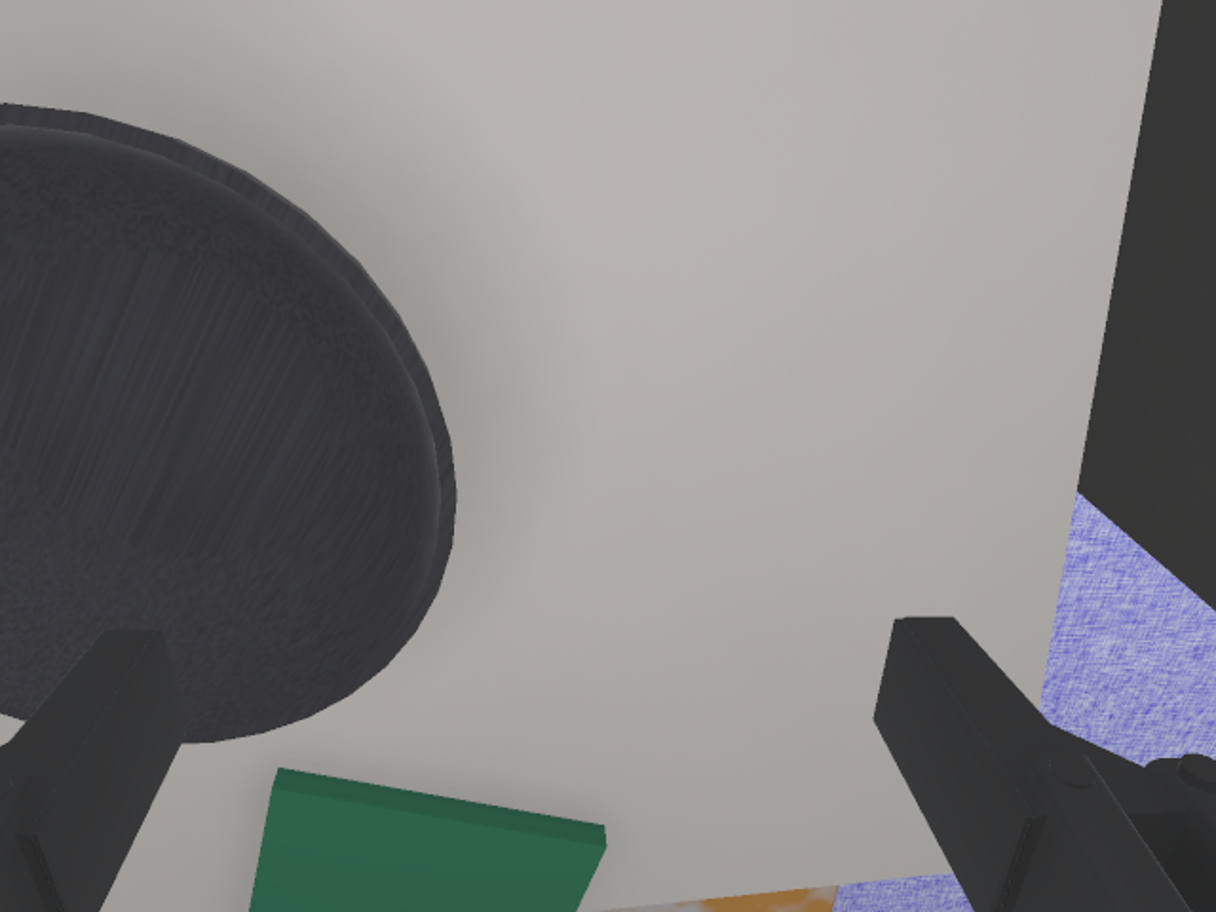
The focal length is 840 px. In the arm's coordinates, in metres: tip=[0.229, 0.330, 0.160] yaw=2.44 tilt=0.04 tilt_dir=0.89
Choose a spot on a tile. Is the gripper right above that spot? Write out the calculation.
Tile: at (415, 852)
Where the gripper would land: (525, 458)
Error right in the picture ≈ -0.033 m
Error up in the picture ≈ -0.126 m
Picture right, in the arm's axes = (cos(yaw), sin(yaw)) = (cos(2.44), sin(2.44)) = (-0.764, 0.645)
Picture up, in the arm's axes = (-sin(yaw), cos(yaw)) = (-0.645, -0.764)
Move = error right × picture right + error up × picture up = -0.033 × (-0.764, 0.645) + (-0.126) × (-0.645, -0.764) = (0.106, 0.075) m
Goal = tip + move = (0.229, 0.330) + (0.106, 0.075) = (0.335, 0.405) m
Length of the move = √(0.106² + 0.075²) = 0.130 m
Lined up (within 0.02 m)? 0.130 ≥ 0.02, so no
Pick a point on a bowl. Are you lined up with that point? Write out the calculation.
Bowl: at (82, 415)
Where the gripper would land: (525, 458)
Error right in the picture ≈ -0.096 m
Error up in the picture ≈ 0.014 m
Picture right, in the arm's axes = (cos(yaw), sin(yaw)) = (cos(2.44), sin(2.44)) = (-0.764, 0.645)
Picture up, in the arm's axes = (-sin(yaw), cos(yaw)) = (-0.645, -0.764)
Move = error right × picture right + error up × picture up = -0.096 × (-0.764, 0.645) + 0.014 × (-0.645, -0.764) = (0.064, -0.073) m
Goal = tip + move = (0.229, 0.330) + (0.064, -0.073) = (0.293, 0.257) m
Length of the move = √(0.064² + (-0.073)²) = 0.097 m
Lined up (within 0.02 m)? 0.097 ≥ 0.02, so no
